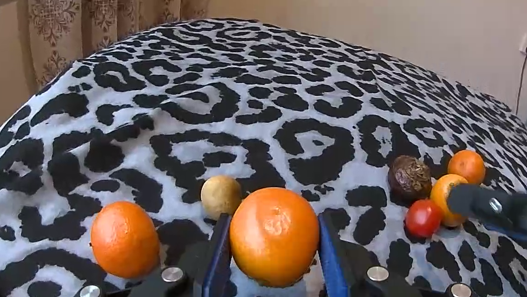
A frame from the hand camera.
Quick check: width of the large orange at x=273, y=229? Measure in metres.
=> 0.035 m wide.
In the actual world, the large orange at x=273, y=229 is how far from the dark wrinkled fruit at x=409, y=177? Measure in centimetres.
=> Just about 14.8 cm.
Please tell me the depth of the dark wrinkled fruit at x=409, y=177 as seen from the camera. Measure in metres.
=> Its depth is about 0.204 m.
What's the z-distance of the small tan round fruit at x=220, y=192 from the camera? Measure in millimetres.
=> The camera is 158 mm from the small tan round fruit at x=220, y=192.
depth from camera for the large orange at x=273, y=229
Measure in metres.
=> Roughly 0.101 m from the viewpoint.
